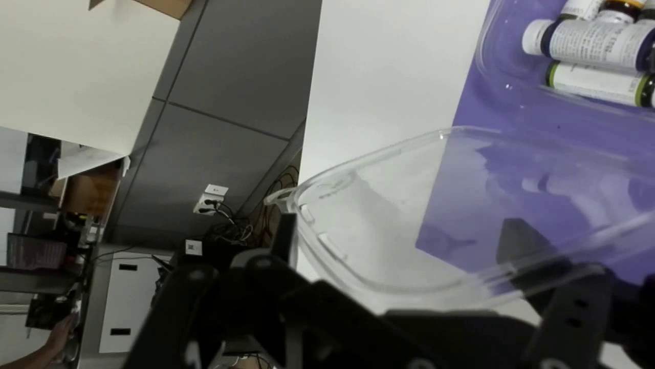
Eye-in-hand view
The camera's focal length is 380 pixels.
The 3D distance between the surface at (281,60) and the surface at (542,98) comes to 1388 mm.
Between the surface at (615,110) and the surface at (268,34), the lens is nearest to the surface at (615,110).
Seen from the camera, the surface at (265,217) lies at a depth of 2149 mm.
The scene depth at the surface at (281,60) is 1545 mm.
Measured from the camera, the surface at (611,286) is 108 mm away.
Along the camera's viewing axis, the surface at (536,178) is 272 mm out.
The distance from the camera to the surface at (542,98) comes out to 282 mm.
